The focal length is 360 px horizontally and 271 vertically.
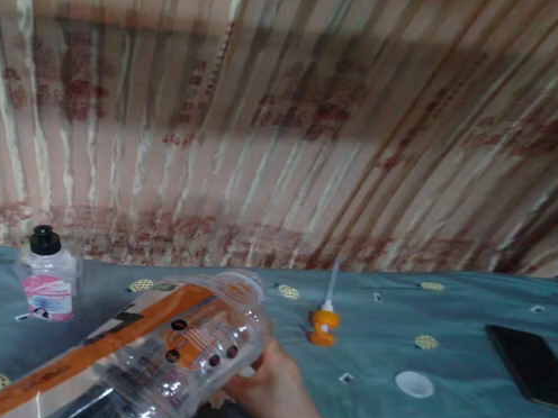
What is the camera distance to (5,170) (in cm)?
83.6

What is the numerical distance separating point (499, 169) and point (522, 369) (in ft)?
2.734

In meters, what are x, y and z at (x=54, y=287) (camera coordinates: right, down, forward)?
(-0.231, 0.106, 0.326)

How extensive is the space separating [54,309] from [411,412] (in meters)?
0.476

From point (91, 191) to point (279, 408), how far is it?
922 mm

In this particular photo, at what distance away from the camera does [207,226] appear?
115.9 cm

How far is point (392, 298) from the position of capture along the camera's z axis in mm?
707

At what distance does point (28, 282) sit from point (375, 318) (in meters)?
0.532

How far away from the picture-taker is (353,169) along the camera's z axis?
3.807 ft

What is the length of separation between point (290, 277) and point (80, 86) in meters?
0.699

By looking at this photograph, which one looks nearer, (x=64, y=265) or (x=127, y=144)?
(x=64, y=265)

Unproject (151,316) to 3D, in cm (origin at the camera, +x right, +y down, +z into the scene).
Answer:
(-6.1, 7.2, 17.0)

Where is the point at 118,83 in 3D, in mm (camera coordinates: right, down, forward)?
(-344, -369, 797)

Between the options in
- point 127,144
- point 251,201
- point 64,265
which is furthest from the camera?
point 251,201

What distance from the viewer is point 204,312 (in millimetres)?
179

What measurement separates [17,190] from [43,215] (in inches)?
4.86

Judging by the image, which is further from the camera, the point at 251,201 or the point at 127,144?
the point at 251,201

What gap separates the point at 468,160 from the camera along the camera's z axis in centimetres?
129.1

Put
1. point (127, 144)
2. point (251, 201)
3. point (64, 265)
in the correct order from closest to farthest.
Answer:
1. point (64, 265)
2. point (127, 144)
3. point (251, 201)

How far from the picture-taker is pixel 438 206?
135.7 centimetres

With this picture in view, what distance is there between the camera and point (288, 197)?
115.5cm

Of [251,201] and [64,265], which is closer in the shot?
[64,265]

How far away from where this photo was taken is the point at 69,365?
132 millimetres
